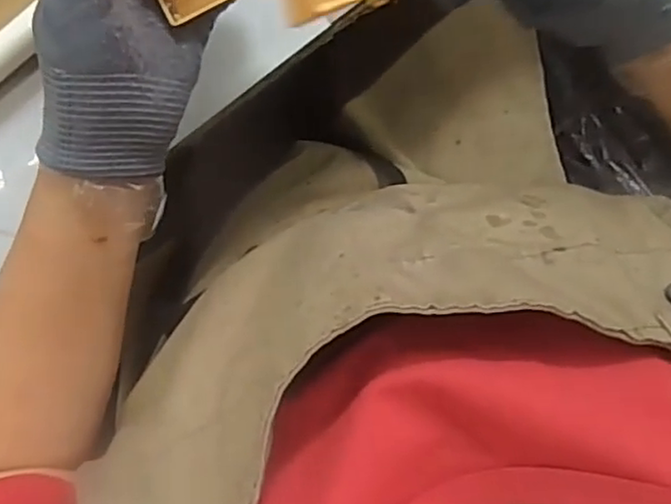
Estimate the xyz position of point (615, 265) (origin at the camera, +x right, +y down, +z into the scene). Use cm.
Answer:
(9.3, 0.3, 24.2)

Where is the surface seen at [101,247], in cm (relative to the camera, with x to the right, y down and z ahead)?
(-10.8, -0.2, 29.6)

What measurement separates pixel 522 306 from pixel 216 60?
23.0 cm

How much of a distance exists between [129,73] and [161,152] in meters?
0.045

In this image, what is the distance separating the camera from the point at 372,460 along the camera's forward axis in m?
0.208

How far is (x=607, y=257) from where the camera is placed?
0.805ft

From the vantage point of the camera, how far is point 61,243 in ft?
0.933

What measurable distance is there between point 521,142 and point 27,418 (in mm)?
376

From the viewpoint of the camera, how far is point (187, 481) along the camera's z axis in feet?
0.699

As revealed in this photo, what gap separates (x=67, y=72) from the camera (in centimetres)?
24.4

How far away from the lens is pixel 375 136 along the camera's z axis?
0.505 m

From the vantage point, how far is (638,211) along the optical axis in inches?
11.25

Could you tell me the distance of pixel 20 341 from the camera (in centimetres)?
28.9

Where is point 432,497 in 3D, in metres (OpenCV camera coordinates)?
(0.026, 0.070, 0.210)

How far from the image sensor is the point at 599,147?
61.1 cm
